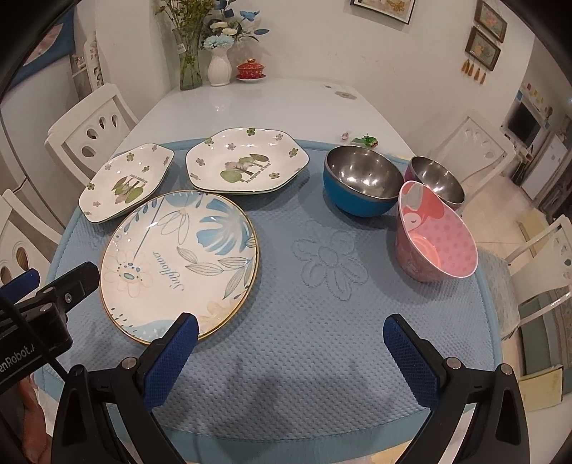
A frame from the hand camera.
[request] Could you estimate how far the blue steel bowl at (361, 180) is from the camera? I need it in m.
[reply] 0.295 m.
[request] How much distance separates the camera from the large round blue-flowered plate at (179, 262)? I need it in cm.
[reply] 22.9 cm.
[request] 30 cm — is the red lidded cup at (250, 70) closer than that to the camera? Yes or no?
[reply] No.
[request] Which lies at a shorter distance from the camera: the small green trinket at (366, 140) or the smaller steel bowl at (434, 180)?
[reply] The smaller steel bowl.
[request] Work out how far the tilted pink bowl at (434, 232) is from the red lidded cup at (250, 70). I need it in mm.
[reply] 747 mm.
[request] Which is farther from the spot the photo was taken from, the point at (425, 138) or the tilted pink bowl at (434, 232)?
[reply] The point at (425, 138).
